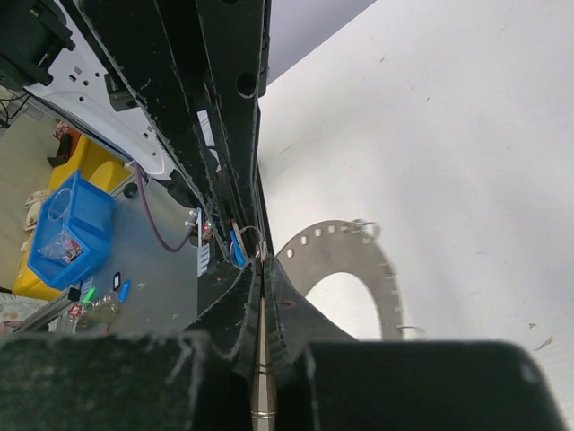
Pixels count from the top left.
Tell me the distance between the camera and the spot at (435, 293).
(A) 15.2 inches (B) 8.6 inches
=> (A) 15.2 inches
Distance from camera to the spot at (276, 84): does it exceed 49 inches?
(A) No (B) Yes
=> (A) No
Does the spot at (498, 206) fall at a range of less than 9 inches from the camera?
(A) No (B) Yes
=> (A) No
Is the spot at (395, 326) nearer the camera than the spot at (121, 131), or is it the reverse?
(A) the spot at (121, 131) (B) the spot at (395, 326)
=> (B) the spot at (395, 326)
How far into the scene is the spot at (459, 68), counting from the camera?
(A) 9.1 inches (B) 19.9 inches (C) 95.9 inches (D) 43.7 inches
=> (B) 19.9 inches
